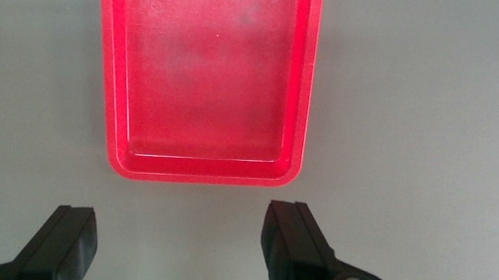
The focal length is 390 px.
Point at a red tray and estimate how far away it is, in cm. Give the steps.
Position in the image: (212, 8)
Edges: (103, 50), (314, 58)
Apparent span = sqrt((314 - 103)^2 + (58 - 50)^2) = 211 px
True span ≈ 26.3 cm
Distance from the camera = focal length * true span / apparent span = 390 * 26.3 / 211 = 48.6 cm
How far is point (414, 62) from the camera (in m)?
0.502
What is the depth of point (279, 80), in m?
0.514
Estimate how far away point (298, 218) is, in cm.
15.7
